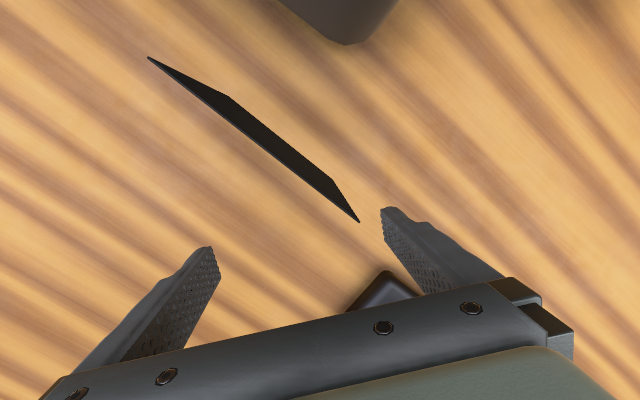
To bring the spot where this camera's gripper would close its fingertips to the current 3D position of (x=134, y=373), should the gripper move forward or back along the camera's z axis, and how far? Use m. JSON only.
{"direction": "back", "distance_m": 0.117}

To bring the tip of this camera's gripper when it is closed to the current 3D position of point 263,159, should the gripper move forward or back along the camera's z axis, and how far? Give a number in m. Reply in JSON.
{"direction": "forward", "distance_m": 0.083}

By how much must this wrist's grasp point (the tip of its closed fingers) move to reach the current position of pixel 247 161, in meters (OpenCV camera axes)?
(-0.056, -0.065, 0.082)

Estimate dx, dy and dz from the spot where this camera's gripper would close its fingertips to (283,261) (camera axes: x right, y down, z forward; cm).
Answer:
(-2.5, 3.6, 10.8)

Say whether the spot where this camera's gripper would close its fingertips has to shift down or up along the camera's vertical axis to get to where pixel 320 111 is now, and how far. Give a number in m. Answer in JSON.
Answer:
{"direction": "up", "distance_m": 0.111}

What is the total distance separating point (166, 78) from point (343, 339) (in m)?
0.267

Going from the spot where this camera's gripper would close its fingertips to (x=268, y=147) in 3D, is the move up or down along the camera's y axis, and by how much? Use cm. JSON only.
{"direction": "up", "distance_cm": 5.0}

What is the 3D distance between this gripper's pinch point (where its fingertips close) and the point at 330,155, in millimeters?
114

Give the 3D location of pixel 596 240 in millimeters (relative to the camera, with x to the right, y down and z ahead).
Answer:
(307, 45, 309)

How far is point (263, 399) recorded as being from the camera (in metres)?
0.053

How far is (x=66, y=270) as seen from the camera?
10.99 inches

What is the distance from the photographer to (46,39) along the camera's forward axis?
23.2 cm

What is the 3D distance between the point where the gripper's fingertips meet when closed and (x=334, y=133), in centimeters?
12.5

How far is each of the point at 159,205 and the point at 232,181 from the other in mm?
75

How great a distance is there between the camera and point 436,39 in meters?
0.250

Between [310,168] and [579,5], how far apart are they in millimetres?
298

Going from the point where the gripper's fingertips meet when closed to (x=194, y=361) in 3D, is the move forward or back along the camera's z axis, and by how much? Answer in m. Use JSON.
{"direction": "back", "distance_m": 0.117}

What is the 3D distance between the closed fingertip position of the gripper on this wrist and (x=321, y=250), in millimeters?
112

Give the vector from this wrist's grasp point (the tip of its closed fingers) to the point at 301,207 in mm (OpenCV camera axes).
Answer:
(-5, -21, 96)

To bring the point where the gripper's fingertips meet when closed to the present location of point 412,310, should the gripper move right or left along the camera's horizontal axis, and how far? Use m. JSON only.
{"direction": "right", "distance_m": 0.036}
